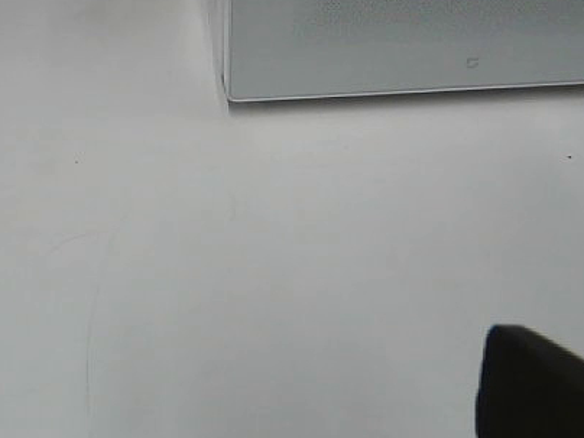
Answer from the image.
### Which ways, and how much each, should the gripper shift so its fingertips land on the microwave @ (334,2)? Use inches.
right by 3.8 inches, then up by 1.6 inches, then forward by 15.5 inches

